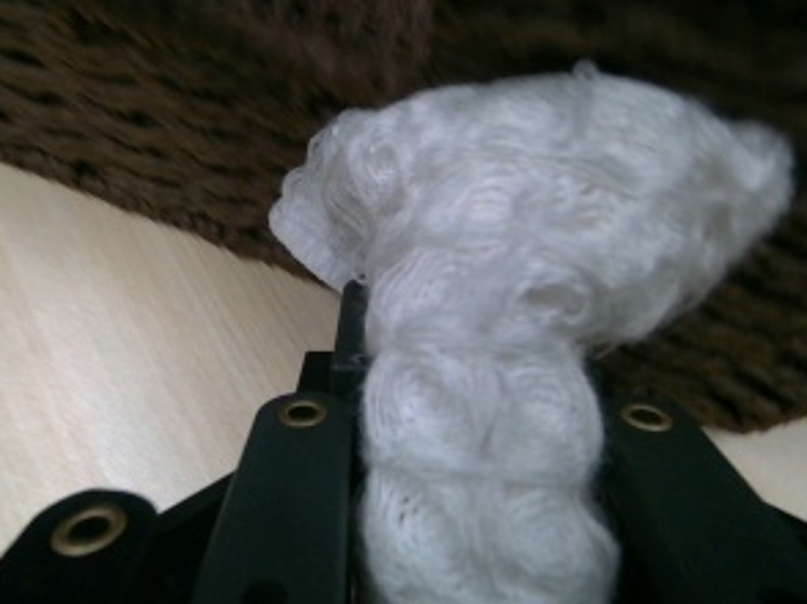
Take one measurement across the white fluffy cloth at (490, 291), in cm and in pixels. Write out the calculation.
True size ≈ 5.4 cm
Endpoints: (368, 563), (592, 67)
Size in the image = √((592 − 368)² + (563 − 67)²) = 544 px
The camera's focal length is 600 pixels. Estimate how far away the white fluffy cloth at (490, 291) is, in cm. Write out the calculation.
Distance from the camera = focal length × true size / size in the image = 600 × 5.4 / 544 = 6.0 cm
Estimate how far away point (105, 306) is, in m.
0.144
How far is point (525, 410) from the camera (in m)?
0.064
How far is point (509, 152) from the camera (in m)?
0.064
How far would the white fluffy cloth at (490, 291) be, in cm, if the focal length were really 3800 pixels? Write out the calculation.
Distance from the camera = focal length × true size / size in the image = 3800 × 5.4 / 544 = 37.7 cm
